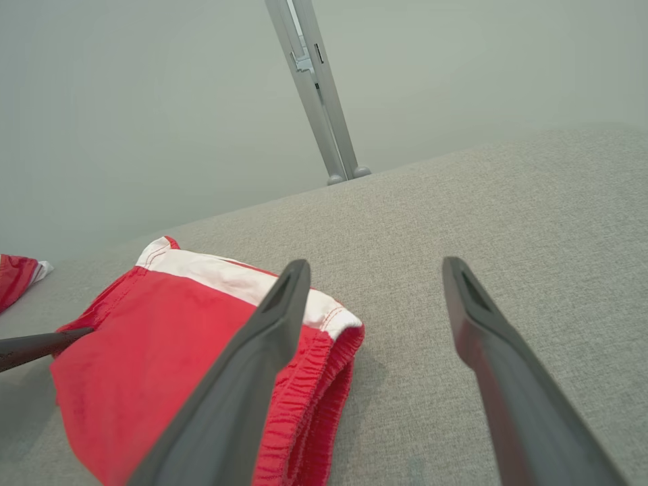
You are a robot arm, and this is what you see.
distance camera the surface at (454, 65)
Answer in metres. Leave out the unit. 0.594
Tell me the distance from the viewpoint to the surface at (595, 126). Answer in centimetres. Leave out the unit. 35.1
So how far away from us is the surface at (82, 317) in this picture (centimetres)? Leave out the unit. 32.4
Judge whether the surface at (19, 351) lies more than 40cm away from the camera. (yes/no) no
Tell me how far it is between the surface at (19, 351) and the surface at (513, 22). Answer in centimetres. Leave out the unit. 79.4
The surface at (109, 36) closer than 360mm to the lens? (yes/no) no
